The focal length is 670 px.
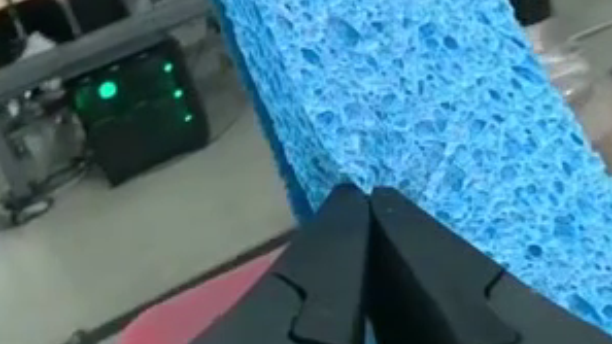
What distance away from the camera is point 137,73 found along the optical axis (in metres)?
2.655

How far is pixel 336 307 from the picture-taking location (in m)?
0.067

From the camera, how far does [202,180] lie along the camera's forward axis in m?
2.601

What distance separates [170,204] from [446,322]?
2506 mm

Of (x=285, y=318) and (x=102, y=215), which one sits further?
(x=102, y=215)

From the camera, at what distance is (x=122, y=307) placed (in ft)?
6.738

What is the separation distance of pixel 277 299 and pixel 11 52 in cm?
308.2

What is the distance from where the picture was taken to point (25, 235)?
8.647 ft

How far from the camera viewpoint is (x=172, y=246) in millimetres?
2268

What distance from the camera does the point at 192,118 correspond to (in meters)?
2.794

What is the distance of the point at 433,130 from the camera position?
13.0cm

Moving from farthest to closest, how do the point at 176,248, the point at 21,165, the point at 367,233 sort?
the point at 21,165 → the point at 176,248 → the point at 367,233

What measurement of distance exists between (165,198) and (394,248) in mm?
2546

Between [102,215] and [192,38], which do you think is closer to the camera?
[102,215]

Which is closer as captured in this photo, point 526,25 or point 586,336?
point 586,336

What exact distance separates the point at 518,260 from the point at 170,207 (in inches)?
95.92

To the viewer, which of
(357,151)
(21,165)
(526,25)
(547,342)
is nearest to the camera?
(547,342)

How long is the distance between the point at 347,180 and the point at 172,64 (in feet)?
8.757

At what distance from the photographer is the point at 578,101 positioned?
12.98 inches

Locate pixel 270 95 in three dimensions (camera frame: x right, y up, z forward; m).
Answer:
(-0.007, 0.014, 0.125)

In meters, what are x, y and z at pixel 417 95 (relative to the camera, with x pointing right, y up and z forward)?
(0.022, 0.015, 0.132)

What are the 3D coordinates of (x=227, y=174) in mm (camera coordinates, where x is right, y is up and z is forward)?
(-302, -3, 2594)

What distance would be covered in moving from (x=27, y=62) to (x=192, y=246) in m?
1.098
